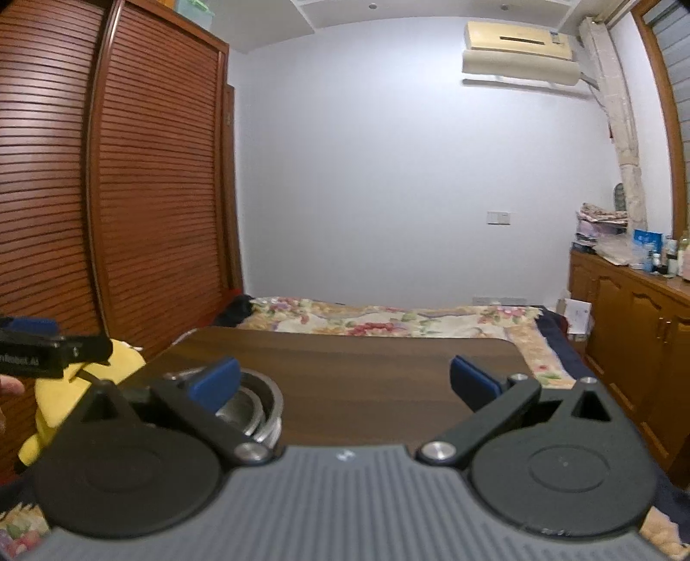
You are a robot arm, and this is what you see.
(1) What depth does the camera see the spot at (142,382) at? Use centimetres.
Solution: Roughly 44.0 centimetres.
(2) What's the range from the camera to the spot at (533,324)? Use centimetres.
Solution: Roughly 122.4 centimetres.
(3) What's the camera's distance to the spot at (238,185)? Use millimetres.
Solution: Roughly 2409 millimetres.
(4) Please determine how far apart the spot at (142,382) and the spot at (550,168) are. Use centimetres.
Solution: Roughly 246.8 centimetres.
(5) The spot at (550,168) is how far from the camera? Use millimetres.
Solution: Roughly 1827 millimetres.
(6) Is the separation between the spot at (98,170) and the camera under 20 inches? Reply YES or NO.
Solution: NO.
